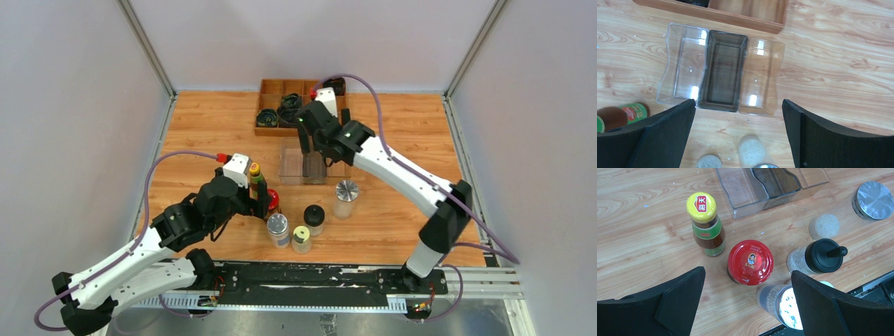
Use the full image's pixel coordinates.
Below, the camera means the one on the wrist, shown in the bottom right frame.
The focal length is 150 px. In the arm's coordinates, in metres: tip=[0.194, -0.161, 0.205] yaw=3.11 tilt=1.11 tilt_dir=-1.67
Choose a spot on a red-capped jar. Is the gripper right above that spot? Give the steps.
Red-capped jar: pixel (750, 259)
Spot straight below the gripper: (741, 276)
Offset right in the picture ≈ 0.012 m
Offset up in the picture ≈ 0.023 m
Picture right, in the arm's axes = (cos(yaw), sin(yaw)) = (cos(3.11), sin(3.11)) = (-1.000, 0.032)
Picture up, in the arm's axes = (-sin(yaw), cos(yaw)) = (-0.032, -1.000)
Move = offset right × picture right + offset up × picture up = 0.012 × (-1.000, 0.032) + 0.023 × (-0.032, -1.000) = (-0.013, -0.023) m
Goal = tip + move = (0.194, -0.161) + (-0.013, -0.023) = (0.181, -0.184) m
Distance to move = √((-0.013)² + (-0.023)²) = 0.026 m
Lined up (within 0.02 m)? 0.026 ≥ 0.02, so no
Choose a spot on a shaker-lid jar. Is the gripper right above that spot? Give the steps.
Shaker-lid jar: pixel (782, 303)
Spot straight below the gripper: (741, 276)
Offset right in the picture ≈ 0.054 m
Offset up in the picture ≈ -0.033 m
Picture right, in the arm's axes = (cos(yaw), sin(yaw)) = (cos(3.11), sin(3.11)) = (-1.000, 0.032)
Picture up, in the arm's axes = (-sin(yaw), cos(yaw)) = (-0.032, -1.000)
Move = offset right × picture right + offset up × picture up = 0.054 × (-1.000, 0.032) + (-0.033) × (-0.032, -1.000) = (-0.053, 0.035) m
Goal = tip + move = (0.194, -0.161) + (-0.053, 0.035) = (0.141, -0.126) m
Distance to move = √((-0.053)² + 0.035²) = 0.064 m
Lined up (within 0.02 m)? 0.064 ≥ 0.02, so no
